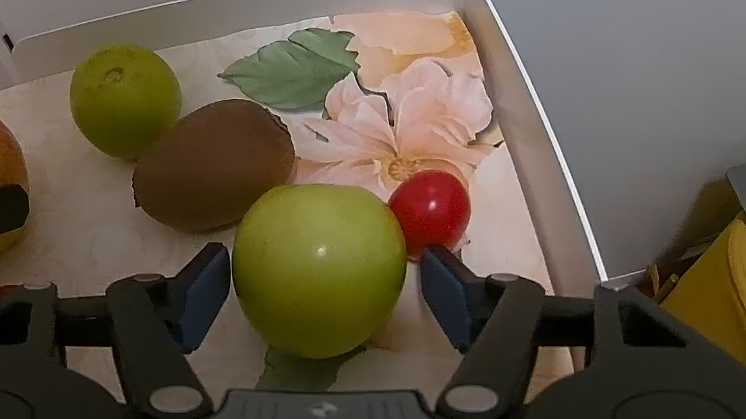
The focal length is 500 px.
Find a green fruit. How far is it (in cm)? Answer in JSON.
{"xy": [316, 254], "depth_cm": 11.7}
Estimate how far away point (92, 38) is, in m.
0.26
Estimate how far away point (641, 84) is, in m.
0.42
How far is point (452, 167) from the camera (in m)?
0.20
